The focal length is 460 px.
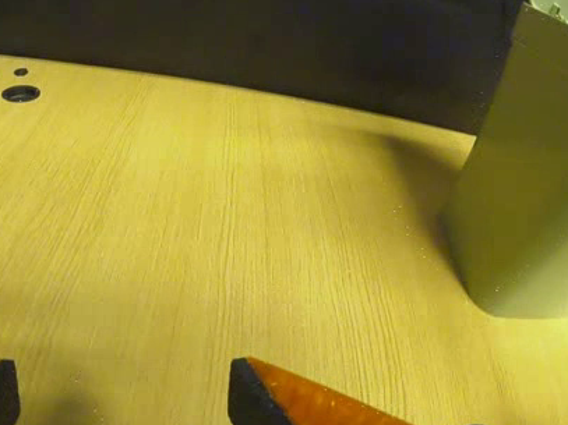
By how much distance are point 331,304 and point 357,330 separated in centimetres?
3.5

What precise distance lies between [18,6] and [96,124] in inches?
9.24

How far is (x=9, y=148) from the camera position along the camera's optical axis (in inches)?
16.06

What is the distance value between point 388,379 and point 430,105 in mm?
522

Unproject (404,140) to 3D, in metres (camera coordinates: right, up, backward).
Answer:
(0.197, 0.122, -0.690)

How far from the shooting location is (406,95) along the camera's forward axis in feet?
2.213

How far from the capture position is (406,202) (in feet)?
1.774

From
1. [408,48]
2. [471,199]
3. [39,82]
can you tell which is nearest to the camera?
[471,199]

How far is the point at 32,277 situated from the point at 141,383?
0.414 feet

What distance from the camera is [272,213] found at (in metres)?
0.451

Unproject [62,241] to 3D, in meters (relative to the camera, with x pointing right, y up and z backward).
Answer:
(-0.180, -0.030, -0.334)

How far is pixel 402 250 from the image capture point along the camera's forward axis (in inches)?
18.25

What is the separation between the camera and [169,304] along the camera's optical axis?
0.323 metres

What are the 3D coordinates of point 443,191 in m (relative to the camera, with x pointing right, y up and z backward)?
(0.221, 0.026, -0.587)

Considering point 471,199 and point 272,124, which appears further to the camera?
point 272,124

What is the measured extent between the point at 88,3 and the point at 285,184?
1.211ft

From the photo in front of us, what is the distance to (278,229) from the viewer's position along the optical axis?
1.425 ft

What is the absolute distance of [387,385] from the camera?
1.052ft

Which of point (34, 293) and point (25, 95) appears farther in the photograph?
point (25, 95)

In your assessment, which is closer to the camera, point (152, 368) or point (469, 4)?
point (152, 368)

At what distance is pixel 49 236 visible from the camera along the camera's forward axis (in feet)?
1.094

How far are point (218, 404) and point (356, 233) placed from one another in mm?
253

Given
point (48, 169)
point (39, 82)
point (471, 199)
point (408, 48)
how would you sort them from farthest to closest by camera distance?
1. point (408, 48)
2. point (39, 82)
3. point (471, 199)
4. point (48, 169)
